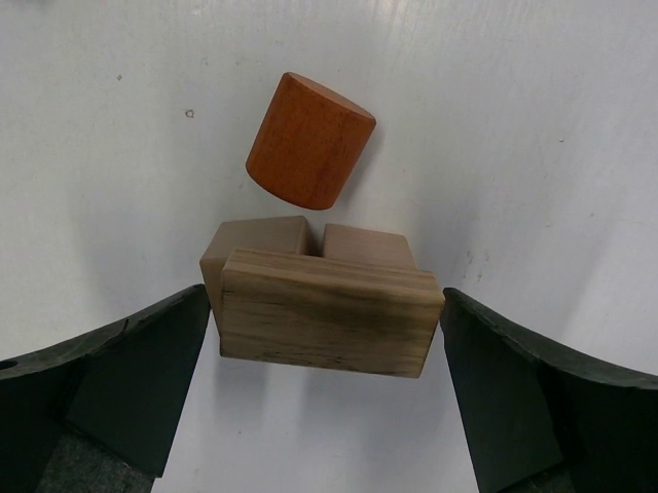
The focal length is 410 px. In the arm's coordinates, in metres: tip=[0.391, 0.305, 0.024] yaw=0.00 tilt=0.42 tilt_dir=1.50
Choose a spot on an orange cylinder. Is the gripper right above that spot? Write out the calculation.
Orange cylinder: at (309, 141)
Spot straight below the gripper: (322, 294)
Error right in the image ≈ -0.001 m
Error up in the image ≈ 0.061 m
Image right, in the arm's axes = (cos(yaw), sin(yaw)) = (cos(0.00), sin(0.00)) = (1.000, 0.000)
Image up, in the arm's axes = (-sin(yaw), cos(yaw)) = (0.000, 1.000)
Move = error right · image right + error up · image up = -0.001 · (1.000, 0.000) + 0.061 · (0.000, 1.000) = (-0.001, 0.061) m
New position = tip + move = (0.391, 0.305) + (-0.001, 0.061) = (0.390, 0.366) m
Distance to move = √((-0.001)² + 0.061²) = 0.061 m
Lined up (within 0.02 m)? 0.061 ≥ 0.02, so no
